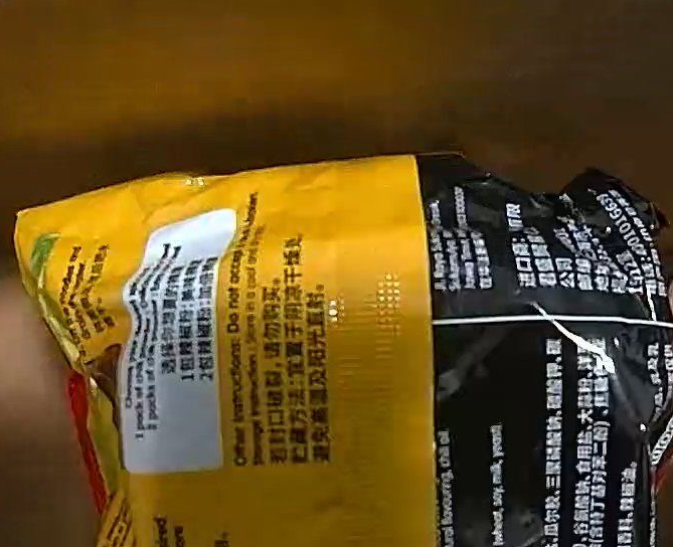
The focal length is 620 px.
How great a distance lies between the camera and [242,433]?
0.075 metres

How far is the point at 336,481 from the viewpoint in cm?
7.4

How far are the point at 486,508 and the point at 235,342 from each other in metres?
0.038

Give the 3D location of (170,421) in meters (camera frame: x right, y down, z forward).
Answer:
(-0.022, 0.018, 0.076)

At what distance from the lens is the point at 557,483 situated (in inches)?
2.85

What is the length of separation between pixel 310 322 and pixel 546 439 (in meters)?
0.034

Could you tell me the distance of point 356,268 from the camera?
3.07 inches

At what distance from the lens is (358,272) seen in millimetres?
78

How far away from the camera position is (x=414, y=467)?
7.3 cm

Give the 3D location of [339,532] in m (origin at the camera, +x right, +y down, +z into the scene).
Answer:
(0.000, 0.032, 0.073)

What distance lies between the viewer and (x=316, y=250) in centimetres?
8.0

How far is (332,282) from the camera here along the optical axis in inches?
3.05

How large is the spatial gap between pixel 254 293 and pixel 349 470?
0.025m

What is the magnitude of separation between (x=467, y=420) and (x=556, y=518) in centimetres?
1.8
